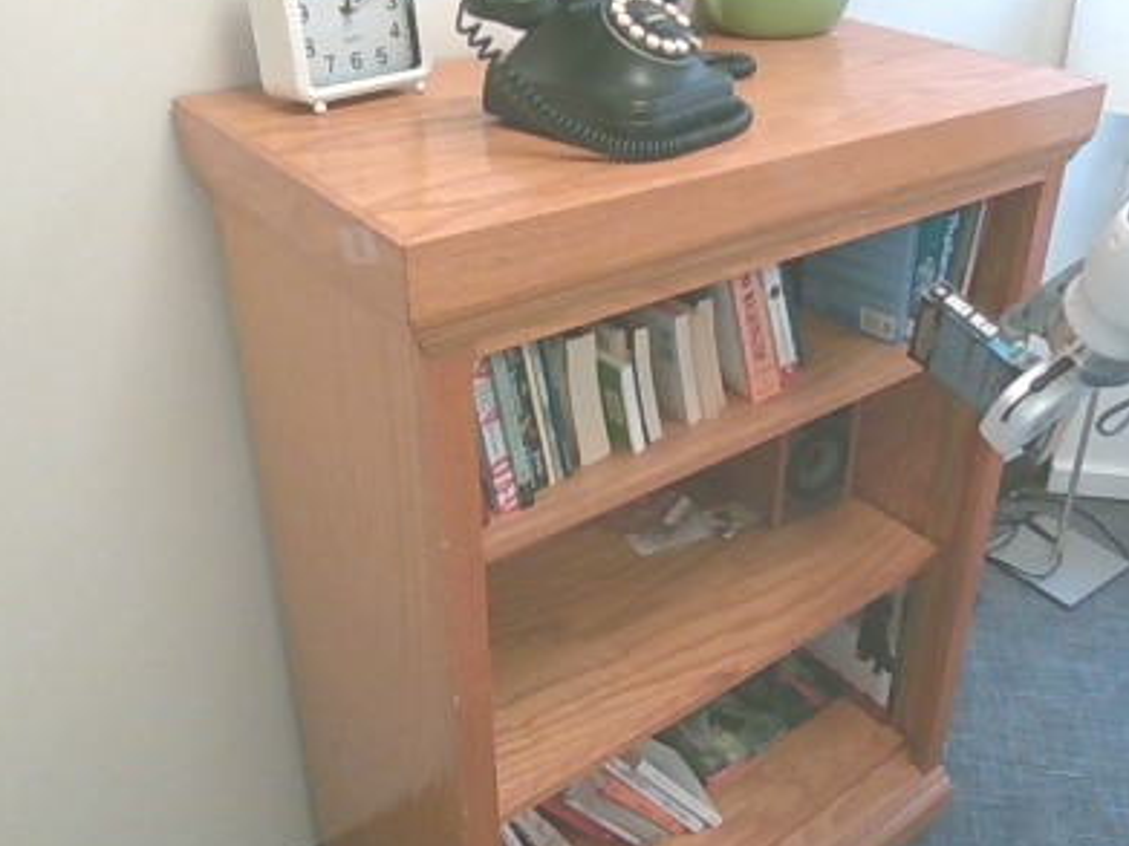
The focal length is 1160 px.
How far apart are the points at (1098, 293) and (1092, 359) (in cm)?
7.2
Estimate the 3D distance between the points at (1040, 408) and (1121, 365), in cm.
7.1
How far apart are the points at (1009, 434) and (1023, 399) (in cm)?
4.2
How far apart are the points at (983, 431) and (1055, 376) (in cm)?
8.5
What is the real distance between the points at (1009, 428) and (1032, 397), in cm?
4.2
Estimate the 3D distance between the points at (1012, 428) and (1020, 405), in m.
0.03
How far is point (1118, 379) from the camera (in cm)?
92.4
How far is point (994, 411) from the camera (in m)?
0.96
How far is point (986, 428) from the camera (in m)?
0.98
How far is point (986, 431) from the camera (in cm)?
98.3
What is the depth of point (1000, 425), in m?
0.96
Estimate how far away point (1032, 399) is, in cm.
93.8
